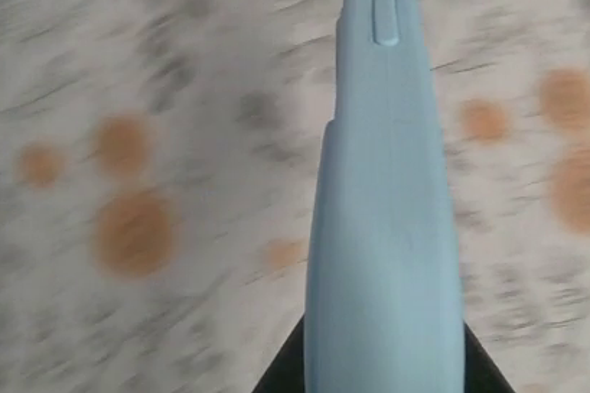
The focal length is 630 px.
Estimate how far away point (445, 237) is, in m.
0.068
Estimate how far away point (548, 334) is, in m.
0.262
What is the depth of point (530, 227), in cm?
27.0
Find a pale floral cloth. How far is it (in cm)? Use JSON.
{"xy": [41, 116], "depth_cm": 28.9}
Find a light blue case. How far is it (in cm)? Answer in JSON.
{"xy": [385, 302], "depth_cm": 6.3}
